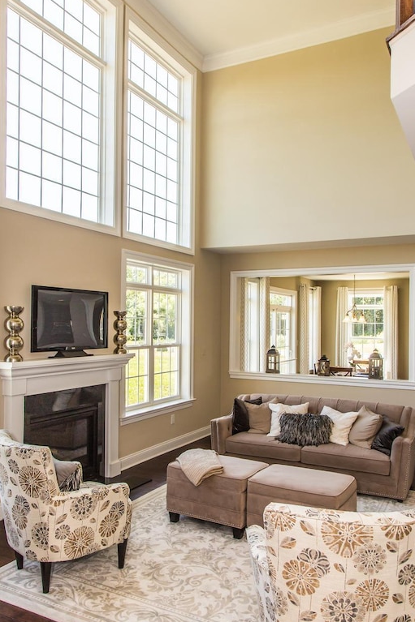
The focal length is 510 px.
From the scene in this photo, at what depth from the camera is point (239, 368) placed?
7954 millimetres

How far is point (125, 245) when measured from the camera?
571 centimetres

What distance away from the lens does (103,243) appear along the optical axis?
534cm

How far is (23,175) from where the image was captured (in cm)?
453

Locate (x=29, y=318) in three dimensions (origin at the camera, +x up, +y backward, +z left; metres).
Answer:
(-0.06, -4.39, 1.55)

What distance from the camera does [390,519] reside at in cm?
188

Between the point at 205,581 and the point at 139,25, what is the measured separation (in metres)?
5.81

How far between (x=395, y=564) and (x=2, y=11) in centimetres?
468

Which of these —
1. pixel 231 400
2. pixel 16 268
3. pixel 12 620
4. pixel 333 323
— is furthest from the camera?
pixel 333 323

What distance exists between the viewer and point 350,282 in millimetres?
9902

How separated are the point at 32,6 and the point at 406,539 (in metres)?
5.15

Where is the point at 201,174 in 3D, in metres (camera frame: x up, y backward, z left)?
(1.97, -7.37, 0.10)

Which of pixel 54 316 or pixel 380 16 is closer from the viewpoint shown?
pixel 54 316

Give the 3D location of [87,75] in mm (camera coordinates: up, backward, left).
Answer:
(2480, -5339, 1263)

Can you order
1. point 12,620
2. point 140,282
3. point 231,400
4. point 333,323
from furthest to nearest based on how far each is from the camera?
point 333,323 > point 231,400 > point 140,282 > point 12,620

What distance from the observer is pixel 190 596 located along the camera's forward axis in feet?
9.72

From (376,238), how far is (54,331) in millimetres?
4048

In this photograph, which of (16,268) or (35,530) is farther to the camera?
(16,268)

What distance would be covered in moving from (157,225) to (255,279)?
221cm

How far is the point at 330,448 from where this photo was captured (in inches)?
194

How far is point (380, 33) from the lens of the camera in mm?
6282

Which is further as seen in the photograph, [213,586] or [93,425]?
[93,425]

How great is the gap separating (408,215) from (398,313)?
353 centimetres
